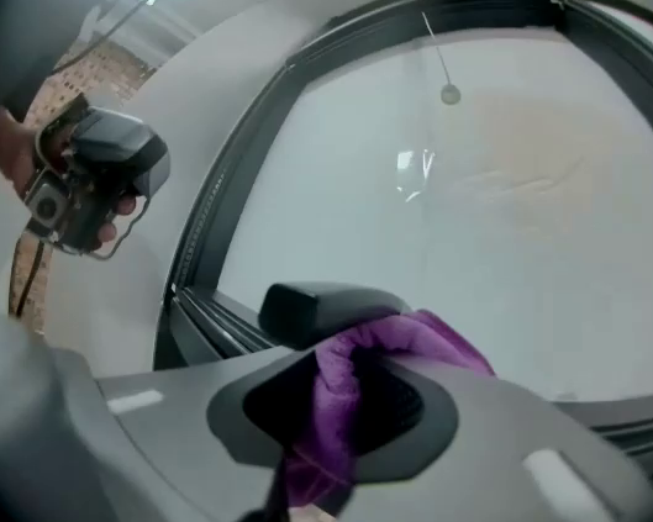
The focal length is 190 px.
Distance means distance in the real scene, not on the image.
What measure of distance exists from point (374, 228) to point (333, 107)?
36.2 centimetres

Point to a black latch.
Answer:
[325, 304]

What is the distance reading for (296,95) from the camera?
503 mm

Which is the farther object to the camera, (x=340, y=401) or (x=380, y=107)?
(x=380, y=107)

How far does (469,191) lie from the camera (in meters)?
0.18

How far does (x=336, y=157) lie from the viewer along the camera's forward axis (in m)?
0.33

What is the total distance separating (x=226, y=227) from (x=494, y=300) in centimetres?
52.8

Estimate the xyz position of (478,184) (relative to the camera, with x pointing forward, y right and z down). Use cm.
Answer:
(17.8, 18.7, -9.3)

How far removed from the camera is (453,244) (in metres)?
0.18

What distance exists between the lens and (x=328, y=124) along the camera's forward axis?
36.9cm

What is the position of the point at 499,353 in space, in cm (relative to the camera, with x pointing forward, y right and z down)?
(13.0, 16.6, 9.3)

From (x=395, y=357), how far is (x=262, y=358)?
62 mm

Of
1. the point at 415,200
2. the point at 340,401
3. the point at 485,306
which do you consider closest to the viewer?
the point at 340,401

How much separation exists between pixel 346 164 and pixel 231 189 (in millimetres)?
310

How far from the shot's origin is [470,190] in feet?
0.60

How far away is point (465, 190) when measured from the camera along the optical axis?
0.19 metres

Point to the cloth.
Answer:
(436,338)

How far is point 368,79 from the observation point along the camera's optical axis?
338 millimetres
